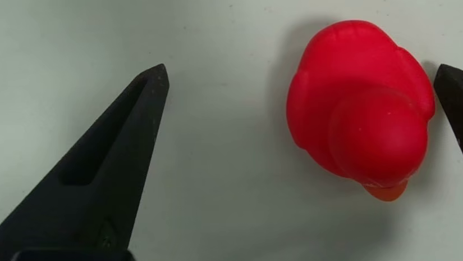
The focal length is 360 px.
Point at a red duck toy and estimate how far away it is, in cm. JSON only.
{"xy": [360, 106], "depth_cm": 9.6}
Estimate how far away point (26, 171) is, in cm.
14.1
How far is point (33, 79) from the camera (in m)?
0.143
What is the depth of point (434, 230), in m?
0.129
